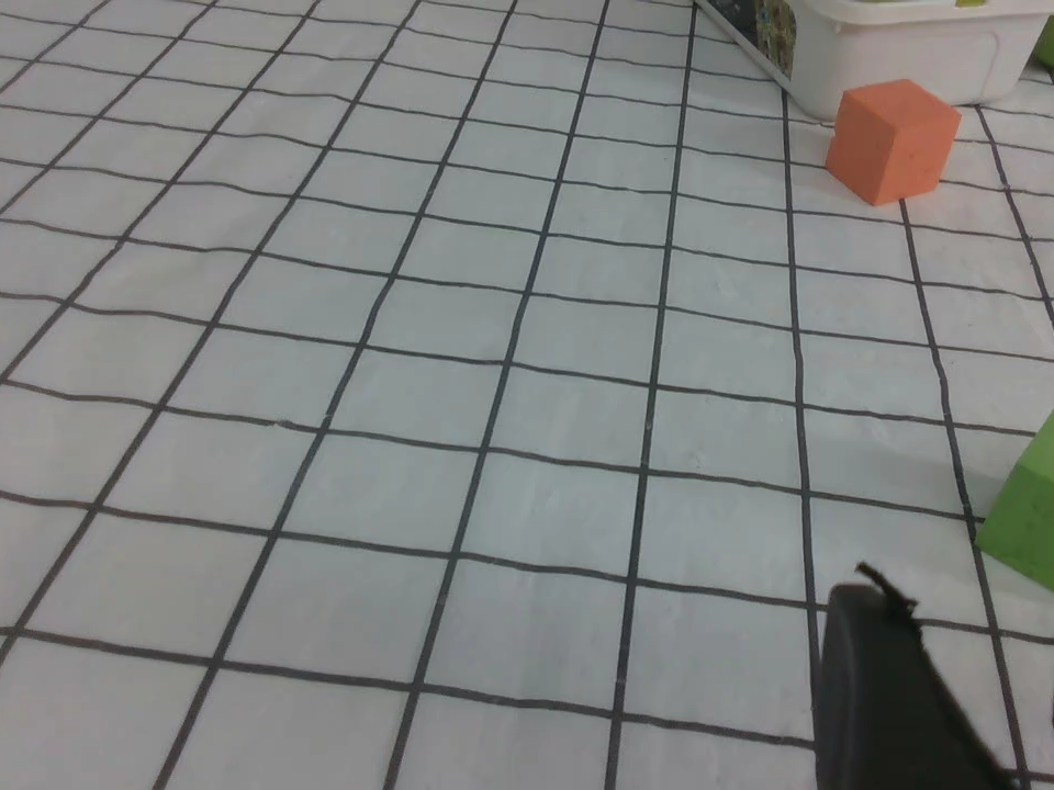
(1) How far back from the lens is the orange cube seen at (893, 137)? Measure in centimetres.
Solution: 39 centimetres.
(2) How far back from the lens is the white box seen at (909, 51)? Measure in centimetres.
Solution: 44 centimetres.
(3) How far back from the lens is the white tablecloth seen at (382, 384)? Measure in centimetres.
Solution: 30 centimetres.
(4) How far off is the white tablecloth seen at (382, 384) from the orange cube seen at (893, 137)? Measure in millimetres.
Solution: 225 millimetres.
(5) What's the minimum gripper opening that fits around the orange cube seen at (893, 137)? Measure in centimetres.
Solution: 5 centimetres.
